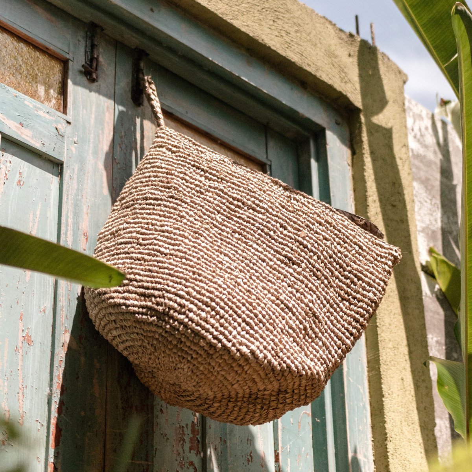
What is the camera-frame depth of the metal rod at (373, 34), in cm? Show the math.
Edge pixels: (371, 22), (374, 45)
Actual size across the view ~ 4.4 cm
Apparent size = sqrt((374 - 371)**2 + (45 - 22)**2) = 23 px
Focal length ~ 1590 px
Distance from the camera = focal length * actual size / apparent size = 1590 * 4.4 / 23 = 304.2 cm
